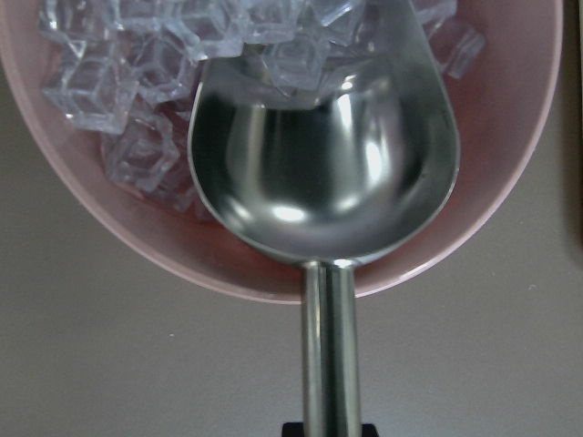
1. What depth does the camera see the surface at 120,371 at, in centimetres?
The picture puts the surface at 120,371 at a depth of 23.7 cm.
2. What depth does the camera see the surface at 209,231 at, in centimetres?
The picture puts the surface at 209,231 at a depth of 18.2 cm.
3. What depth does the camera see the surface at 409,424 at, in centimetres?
The picture puts the surface at 409,424 at a depth of 28.7 cm.
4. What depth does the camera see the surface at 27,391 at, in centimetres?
The picture puts the surface at 27,391 at a depth of 22.7 cm.
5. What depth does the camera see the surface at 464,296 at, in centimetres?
The picture puts the surface at 464,296 at a depth of 28.6 cm.
